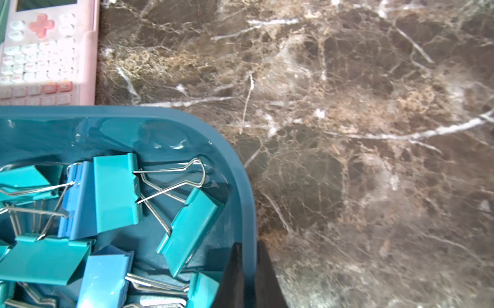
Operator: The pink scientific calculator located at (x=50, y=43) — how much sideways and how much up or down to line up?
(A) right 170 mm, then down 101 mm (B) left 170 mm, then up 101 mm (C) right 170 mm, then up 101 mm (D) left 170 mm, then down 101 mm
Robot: B
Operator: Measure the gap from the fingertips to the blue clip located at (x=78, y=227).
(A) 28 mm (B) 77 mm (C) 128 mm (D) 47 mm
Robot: C
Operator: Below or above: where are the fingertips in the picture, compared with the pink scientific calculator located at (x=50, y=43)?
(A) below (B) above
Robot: A
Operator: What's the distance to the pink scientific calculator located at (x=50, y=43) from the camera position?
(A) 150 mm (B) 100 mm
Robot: A
